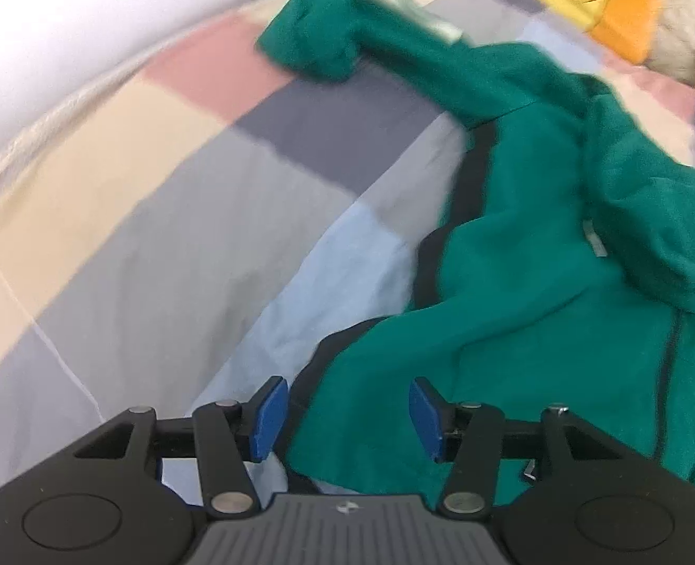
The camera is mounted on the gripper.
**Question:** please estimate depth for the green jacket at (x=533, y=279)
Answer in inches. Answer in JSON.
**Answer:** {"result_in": 12.0}

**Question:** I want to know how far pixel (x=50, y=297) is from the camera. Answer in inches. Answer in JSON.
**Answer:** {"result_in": 10.8}

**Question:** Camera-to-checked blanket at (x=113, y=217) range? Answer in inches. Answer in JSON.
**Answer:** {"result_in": 12.5}

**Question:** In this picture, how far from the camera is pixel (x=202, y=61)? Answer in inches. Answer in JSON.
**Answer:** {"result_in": 17.0}

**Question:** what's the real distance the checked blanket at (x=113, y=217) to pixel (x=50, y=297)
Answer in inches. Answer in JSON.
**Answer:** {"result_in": 3.7}

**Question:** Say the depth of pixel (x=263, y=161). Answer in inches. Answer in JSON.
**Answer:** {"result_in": 14.3}

